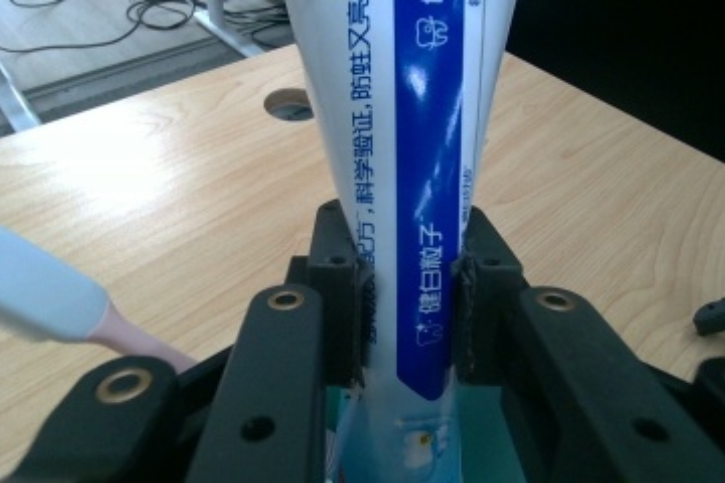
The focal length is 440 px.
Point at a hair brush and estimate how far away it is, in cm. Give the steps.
Position in the image: (31, 292)
Endpoints: (43, 339), (79, 272)
Span in the image = sqrt((79 - 43)**2 + (339 - 272)**2) = 76 px
True span ~ 1.3 cm
Depth = focal length * true span / span in the image = 440 * 1.3 / 76 = 7.5 cm
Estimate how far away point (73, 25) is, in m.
1.55
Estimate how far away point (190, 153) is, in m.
0.31
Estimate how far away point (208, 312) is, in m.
0.24
